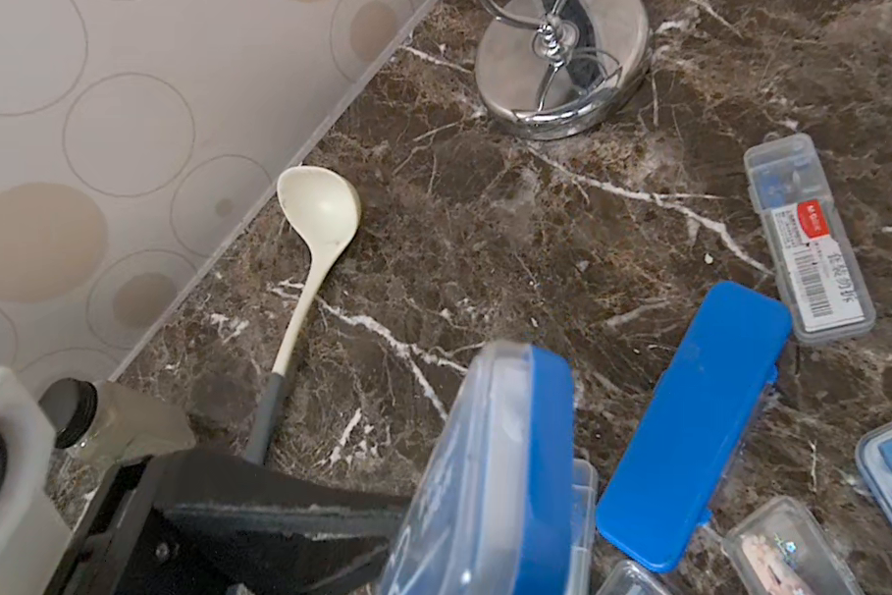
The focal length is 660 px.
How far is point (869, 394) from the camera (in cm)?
36.0
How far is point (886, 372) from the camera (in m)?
0.361
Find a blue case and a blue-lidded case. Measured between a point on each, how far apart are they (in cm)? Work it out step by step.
Blue case: at (708, 392), depth ≈ 37.5 cm
Blue-lidded case: at (473, 579), depth ≈ 9.2 cm
Offset in the image plane ≈ 13.1 cm
Depth offset = 37.5 - 9.2 = 28.3 cm
Distance = √(offset in the image plane² + depth offset²) = √(13.1² + 28.3²) = 31.2 cm
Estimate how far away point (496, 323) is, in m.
0.462
